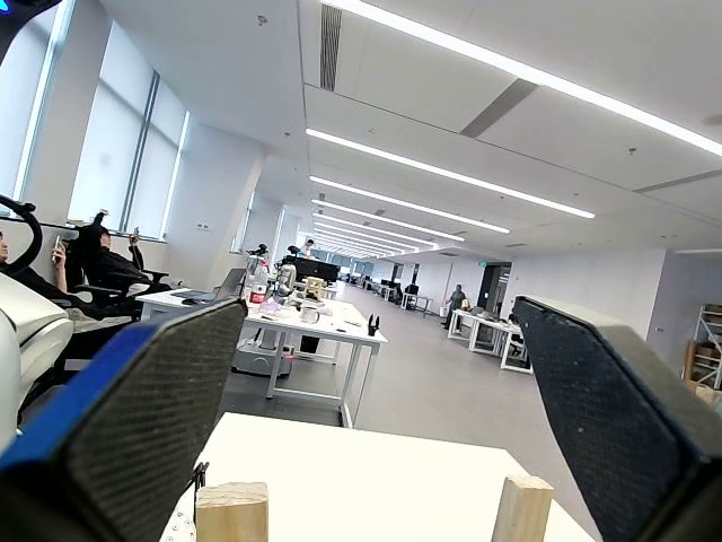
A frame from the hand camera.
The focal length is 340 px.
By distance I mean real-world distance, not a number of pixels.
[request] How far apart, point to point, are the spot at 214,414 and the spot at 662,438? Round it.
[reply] 0.09 meters
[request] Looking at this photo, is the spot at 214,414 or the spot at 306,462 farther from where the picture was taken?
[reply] the spot at 306,462
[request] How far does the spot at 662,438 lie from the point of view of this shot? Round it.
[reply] 0.05 meters
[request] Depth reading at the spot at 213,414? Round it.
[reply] 0.08 meters
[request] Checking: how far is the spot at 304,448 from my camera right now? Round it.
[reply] 0.70 meters
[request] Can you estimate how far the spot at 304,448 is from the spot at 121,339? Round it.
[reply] 0.72 meters
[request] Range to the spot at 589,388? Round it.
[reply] 0.07 meters
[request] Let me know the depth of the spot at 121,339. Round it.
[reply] 0.06 meters
